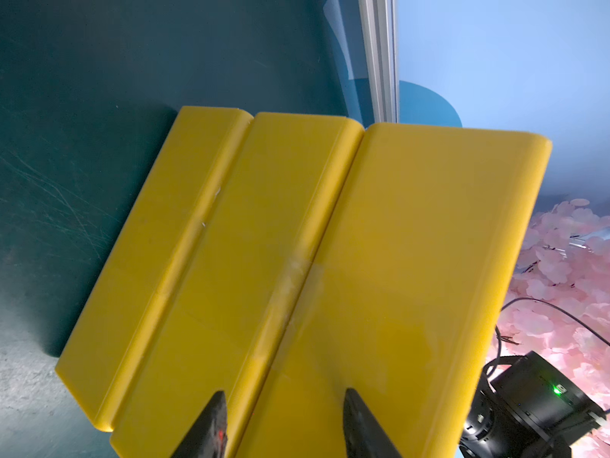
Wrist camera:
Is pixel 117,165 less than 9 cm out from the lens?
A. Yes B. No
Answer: B.
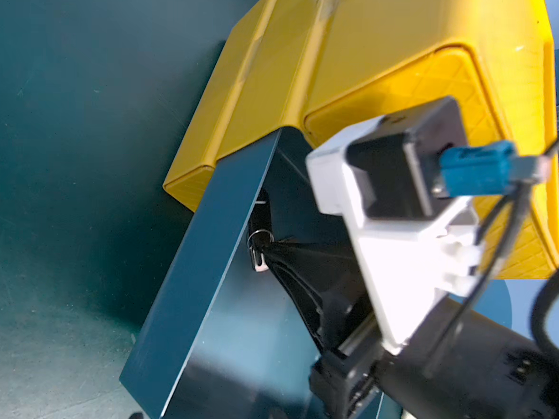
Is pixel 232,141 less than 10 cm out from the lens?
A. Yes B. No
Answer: B.
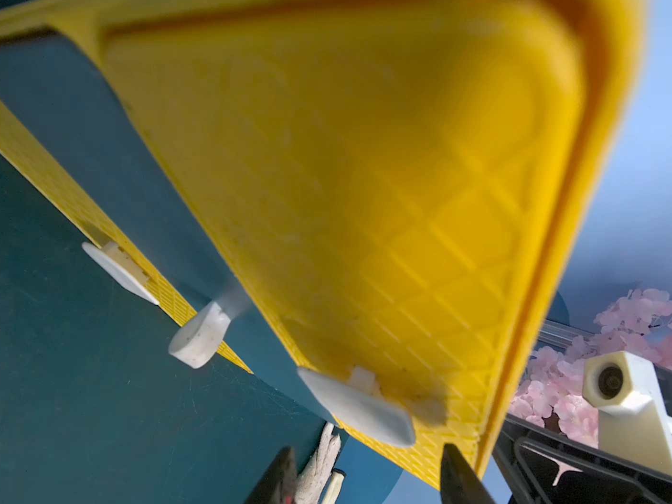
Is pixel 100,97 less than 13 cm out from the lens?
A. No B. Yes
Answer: B.
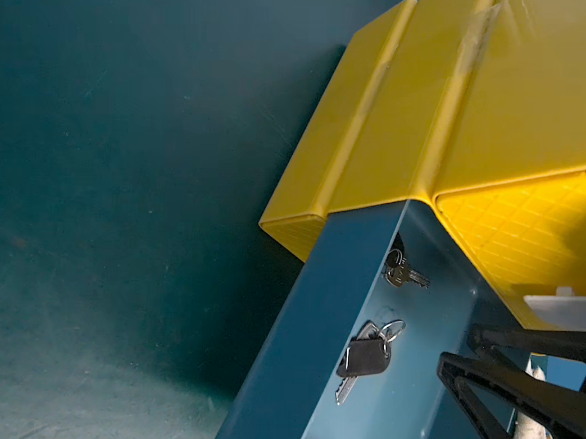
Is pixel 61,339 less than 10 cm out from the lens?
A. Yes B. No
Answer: B.
